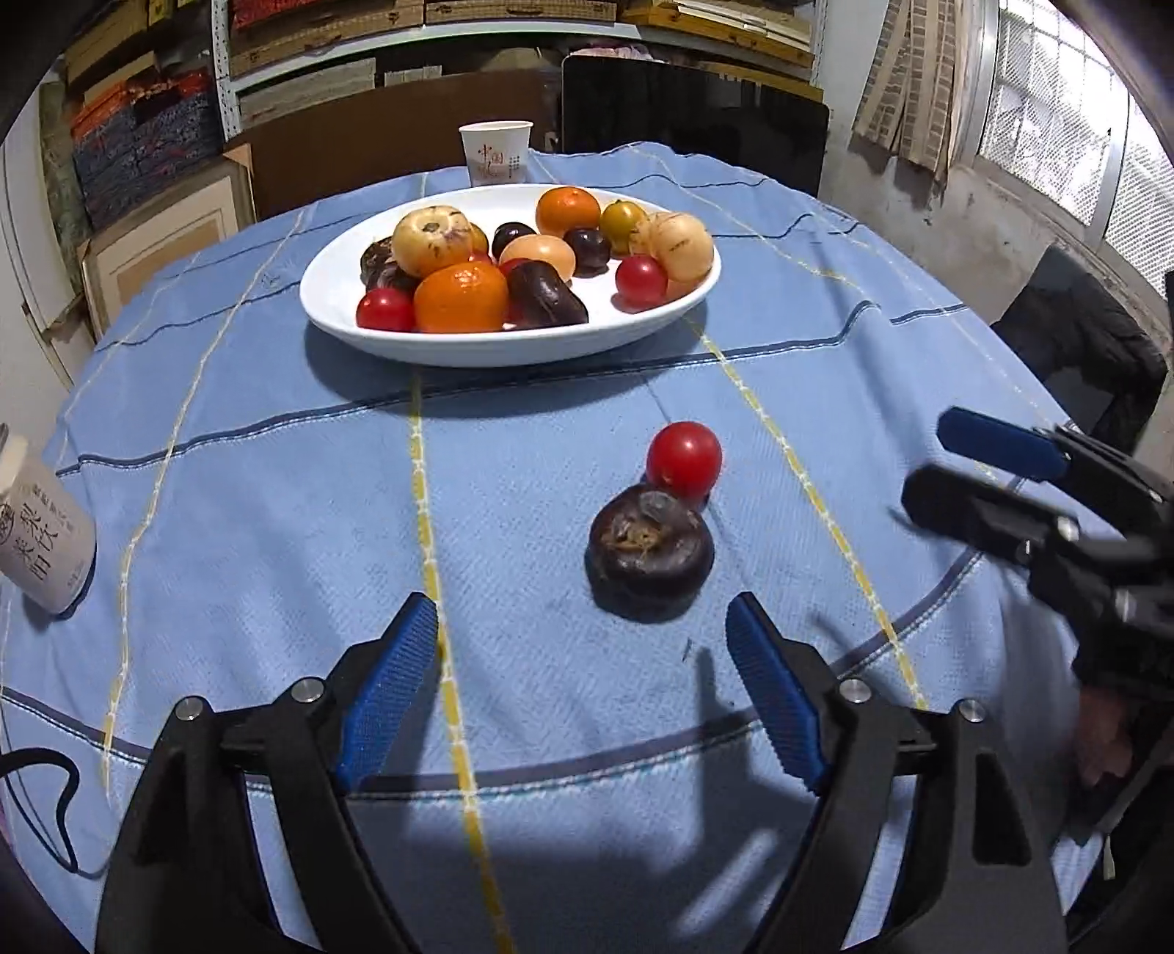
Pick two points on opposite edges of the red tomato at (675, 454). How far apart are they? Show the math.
Real size ≈ 2.7 cm
Edges: (650, 442), (718, 476)
Size in the image = √((718 - 650)² + (476 - 442)²) = 76 px
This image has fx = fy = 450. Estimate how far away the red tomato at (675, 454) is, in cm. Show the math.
Depth = focal length · real size / size in the image = 450 · 2.7 / 76 = 16.0 cm
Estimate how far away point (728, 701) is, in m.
0.124
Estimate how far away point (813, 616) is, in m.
0.142
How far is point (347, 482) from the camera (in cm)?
16.8
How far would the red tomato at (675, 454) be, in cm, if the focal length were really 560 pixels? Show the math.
Depth = focal length · real size / size in the image = 560 · 2.7 / 76 = 19.9 cm
